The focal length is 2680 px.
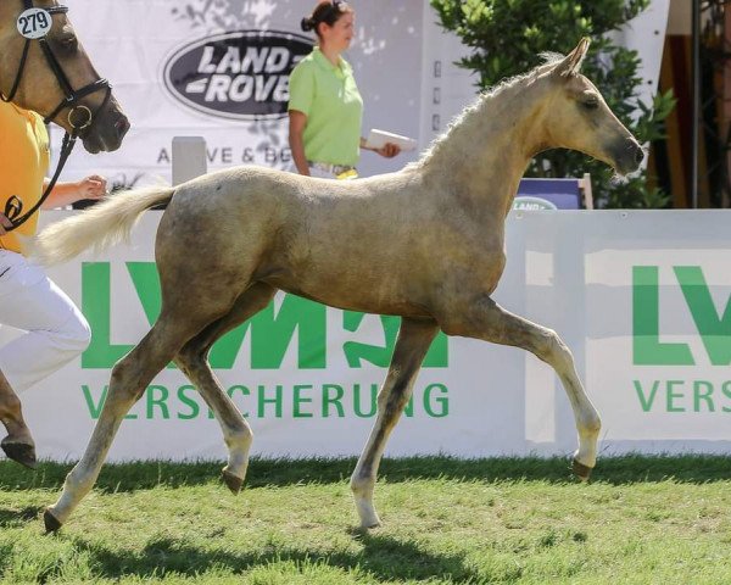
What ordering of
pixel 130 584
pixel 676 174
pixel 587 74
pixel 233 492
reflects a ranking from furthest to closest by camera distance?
pixel 676 174 → pixel 587 74 → pixel 233 492 → pixel 130 584

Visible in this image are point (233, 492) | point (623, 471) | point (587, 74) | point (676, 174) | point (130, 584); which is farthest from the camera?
point (676, 174)

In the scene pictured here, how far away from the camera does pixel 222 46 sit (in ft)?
72.2

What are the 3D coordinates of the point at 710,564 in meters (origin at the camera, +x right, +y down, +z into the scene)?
(1.32, 1.04, 10.24)

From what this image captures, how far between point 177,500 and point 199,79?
982 centimetres

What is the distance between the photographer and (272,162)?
21516 millimetres

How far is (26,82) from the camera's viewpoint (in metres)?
11.0

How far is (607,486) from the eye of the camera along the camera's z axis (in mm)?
13281

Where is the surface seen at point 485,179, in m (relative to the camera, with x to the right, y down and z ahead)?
(0.50, -0.47, 11.26)

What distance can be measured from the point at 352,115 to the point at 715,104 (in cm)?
1062

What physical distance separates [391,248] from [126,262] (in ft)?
12.8

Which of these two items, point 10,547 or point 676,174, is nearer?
point 10,547

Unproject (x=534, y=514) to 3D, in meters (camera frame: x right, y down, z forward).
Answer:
(0.77, 1.01, 12.16)

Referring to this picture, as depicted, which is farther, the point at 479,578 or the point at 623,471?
the point at 623,471

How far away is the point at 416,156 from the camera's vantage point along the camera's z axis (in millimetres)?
21734

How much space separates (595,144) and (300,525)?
210 centimetres

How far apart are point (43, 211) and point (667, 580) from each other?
18.9ft

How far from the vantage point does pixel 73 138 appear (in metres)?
11.2

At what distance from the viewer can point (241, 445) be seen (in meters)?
11.5

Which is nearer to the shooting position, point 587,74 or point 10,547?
point 10,547

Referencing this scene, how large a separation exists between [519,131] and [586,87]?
0.34 meters

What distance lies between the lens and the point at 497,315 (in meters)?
10.8

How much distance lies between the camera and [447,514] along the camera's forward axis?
12.1 meters
